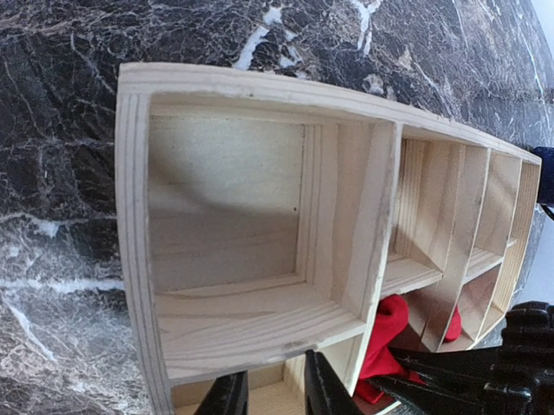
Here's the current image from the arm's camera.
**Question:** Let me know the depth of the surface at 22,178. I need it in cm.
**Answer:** Approx. 8.3 cm.

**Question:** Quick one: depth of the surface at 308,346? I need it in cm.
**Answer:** Approx. 8.6 cm.

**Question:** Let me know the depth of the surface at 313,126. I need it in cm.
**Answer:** Approx. 12.3 cm.

